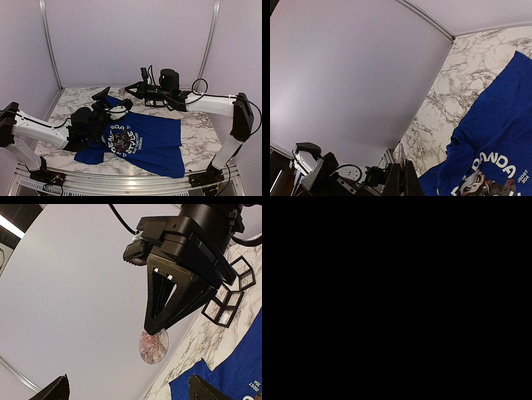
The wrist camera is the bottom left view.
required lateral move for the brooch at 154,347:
right
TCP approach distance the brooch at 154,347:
0.050 m
